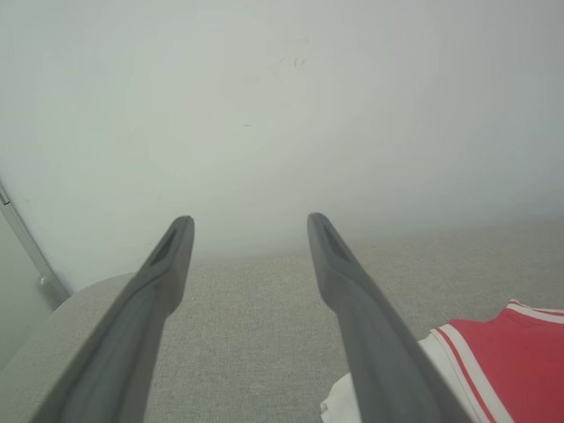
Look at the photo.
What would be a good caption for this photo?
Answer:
A robot gripper hovers near a red and white garment on a grey surface.
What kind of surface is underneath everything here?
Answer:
It is a flat grey surface that looks like fabric or carpet, set against a pale wall.
camera to pixel 481,157 distance pls
Answer in a sentence.
Answer:
I'd say 21.9 inches.
Depth-wise, pixel 204,370 or pixel 1,45: which comes first? Answer in a sentence.
Answer:
Pixel 204,370 is the nearer one.
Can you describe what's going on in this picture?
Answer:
Two grey gripper fingers reach in from the bottom of the frame over a grey, fabric-like surface. A red and white piece of clothing with striped trim lies at the lower right. A plain, pale wall with a few faint marks fills the background.
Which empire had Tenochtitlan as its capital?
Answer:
The Aztec Empire
I'd like the distance from the camera to the garment seen at 553,363. Tell me briefly.
Answer:
About 8.6 inches.
